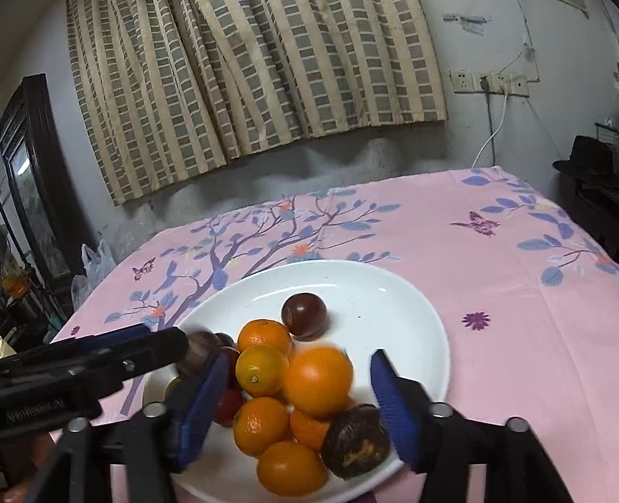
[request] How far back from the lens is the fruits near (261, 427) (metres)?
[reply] approx. 0.142 metres
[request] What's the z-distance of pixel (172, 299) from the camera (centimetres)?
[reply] approx. 38.0 centimetres
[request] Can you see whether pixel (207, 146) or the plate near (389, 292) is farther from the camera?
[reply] pixel (207, 146)
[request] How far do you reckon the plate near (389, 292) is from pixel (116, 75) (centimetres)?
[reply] approx. 134.0 centimetres
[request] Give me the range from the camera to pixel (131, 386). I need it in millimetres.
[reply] approx. 241 millimetres
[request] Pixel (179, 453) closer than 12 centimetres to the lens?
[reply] yep
